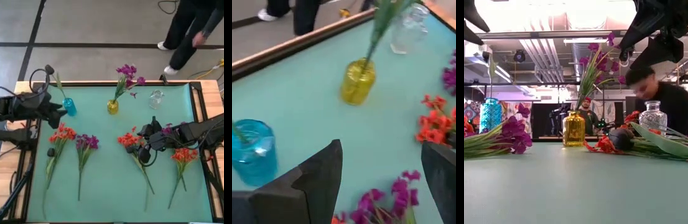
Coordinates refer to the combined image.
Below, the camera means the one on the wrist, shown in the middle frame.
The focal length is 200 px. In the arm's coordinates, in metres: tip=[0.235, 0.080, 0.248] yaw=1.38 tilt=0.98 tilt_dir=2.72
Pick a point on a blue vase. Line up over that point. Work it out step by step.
Blue vase: pixel (248, 149)
Where the gripper would land: (317, 213)
Offset right in the picture ≈ -0.097 m
Offset up in the picture ≈ 0.044 m
Picture right, in the arm's axes = (cos(yaw), sin(yaw)) = (cos(1.38), sin(1.38)) = (0.190, 0.982)
Picture up, in the arm's axes = (-sin(yaw), cos(yaw)) = (-0.982, 0.190)
Move = offset right × picture right + offset up × picture up = -0.097 × (0.190, 0.982) + 0.044 × (-0.982, 0.190) = (-0.062, -0.087) m
Goal = tip + move = (0.235, 0.080) + (-0.062, -0.087) = (0.173, -0.007) m
Length of the move = √((-0.062)² + (-0.087)²) = 0.107 m
Lined up before moving (within 0.02 m)? 0.107 ≥ 0.02, so no
